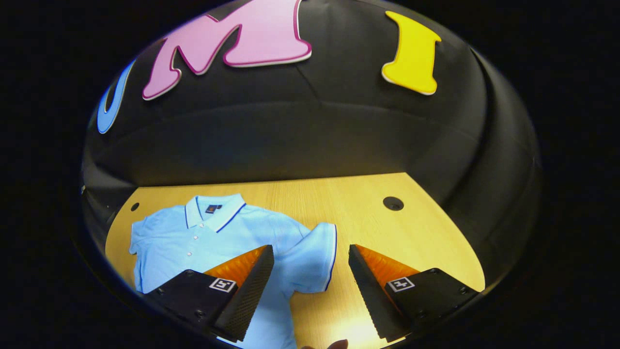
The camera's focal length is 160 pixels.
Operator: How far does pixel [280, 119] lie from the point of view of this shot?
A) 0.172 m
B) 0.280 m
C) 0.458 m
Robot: B) 0.280 m
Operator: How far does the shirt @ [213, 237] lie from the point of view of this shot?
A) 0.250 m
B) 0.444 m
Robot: A) 0.250 m
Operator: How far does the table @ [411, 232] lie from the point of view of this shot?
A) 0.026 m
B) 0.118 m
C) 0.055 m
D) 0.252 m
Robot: D) 0.252 m
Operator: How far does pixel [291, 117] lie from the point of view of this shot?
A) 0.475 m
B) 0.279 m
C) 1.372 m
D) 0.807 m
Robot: B) 0.279 m
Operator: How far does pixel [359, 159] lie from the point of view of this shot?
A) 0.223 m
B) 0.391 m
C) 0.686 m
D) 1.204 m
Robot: B) 0.391 m
